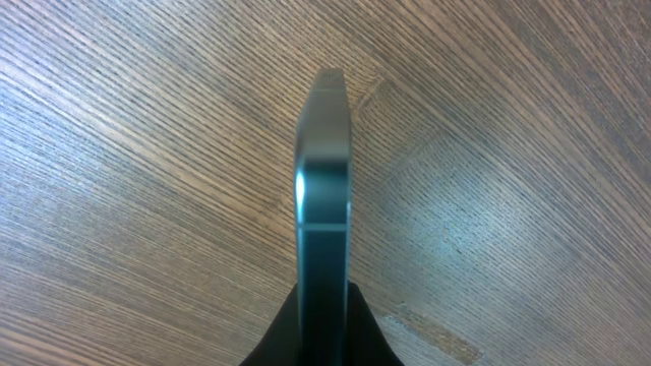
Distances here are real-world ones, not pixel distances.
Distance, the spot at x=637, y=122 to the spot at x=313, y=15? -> Approximately 17.0 centimeters.
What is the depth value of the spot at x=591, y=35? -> Approximately 14.5 centimeters.
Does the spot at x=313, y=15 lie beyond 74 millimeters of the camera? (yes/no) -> Yes.
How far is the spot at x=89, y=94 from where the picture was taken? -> Approximately 13.6 centimeters.
